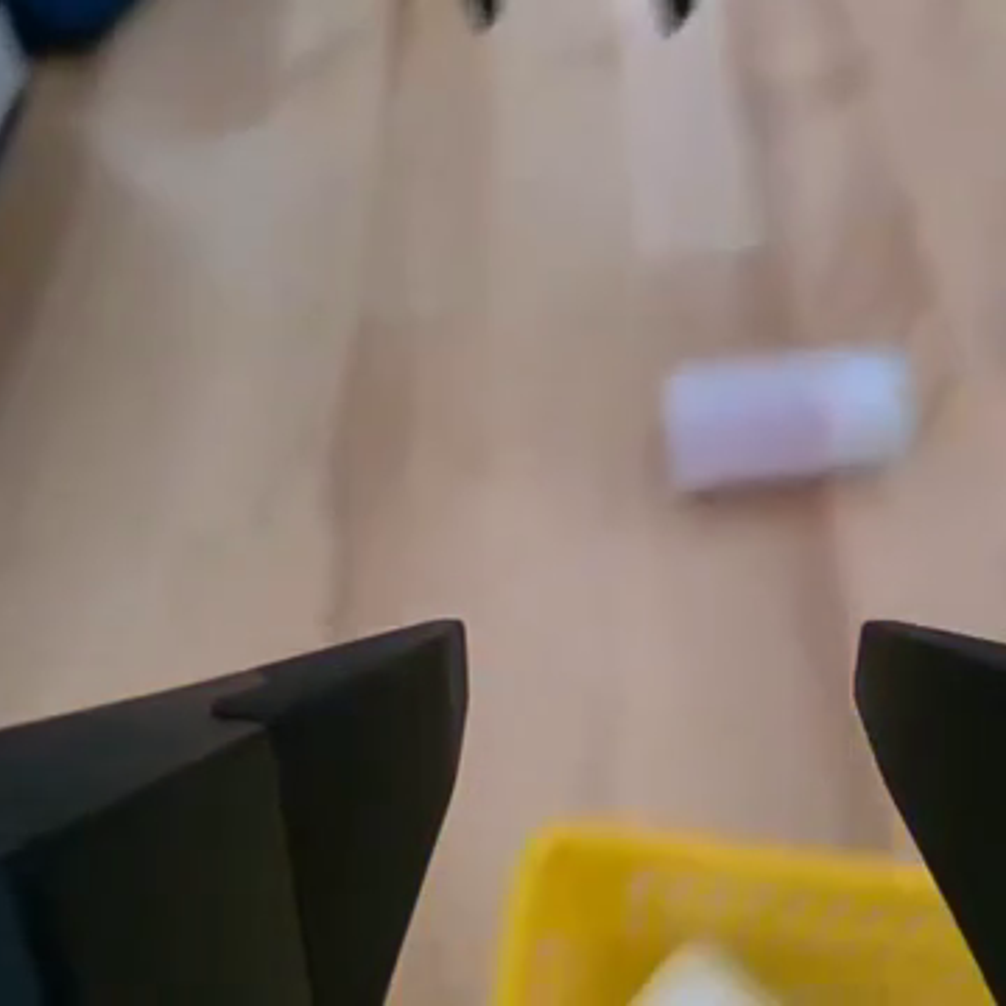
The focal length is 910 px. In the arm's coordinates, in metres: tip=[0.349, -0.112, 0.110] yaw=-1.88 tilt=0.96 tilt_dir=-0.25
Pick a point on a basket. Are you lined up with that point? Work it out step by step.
Basket: at (834, 923)
Where the gripper would land if lowered straight down: (675, 882)
Error right in the image ≈ 0.026 m
Error up in the image ≈ -0.017 m
Image right, in the arm's axes = (cos(yaw), sin(yaw)) = (cos(-1.88), sin(-1.88)) = (-0.304, -0.953)
Image up, in the arm's axes = (-sin(yaw), cos(yaw)) = (0.953, -0.304)
Move = error right × image right + error up × image up = 0.026 × (-0.304, -0.953) + (-0.017) × (0.953, -0.304) = (-0.024, -0.020) m
Target = tip + move = (0.349, -0.112) + (-0.024, -0.020) = (0.325, -0.132) m
Length of the move = √((-0.024)² + (-0.020)²) = 0.031 m
Lined up (within 0.02 m)? 0.031 ≥ 0.02, so no
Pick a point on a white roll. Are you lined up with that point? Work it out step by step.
White roll: at (783, 417)
Where the gripper would land if lowered straight down: (675, 882)
Error right in the image ≈ 0.033 m
Error up in the image ≈ 0.104 m
Image right, in the arm's axes = (cos(yaw), sin(yaw)) = (cos(-1.88), sin(-1.88)) = (-0.304, -0.953)
Image up, in the arm's axes = (-sin(yaw), cos(yaw)) = (0.953, -0.304)
Move = error right × image right + error up × image up = 0.033 × (-0.304, -0.953) + 0.104 × (0.953, -0.304) = (0.089, -0.063) m
Target = tip + move = (0.349, -0.112) + (0.089, -0.063) = (0.438, -0.175) m
Length of the move = √(0.089² + (-0.063)²) = 0.109 m
Lined up (within 0.02 m)? 0.109 ≥ 0.02, so no
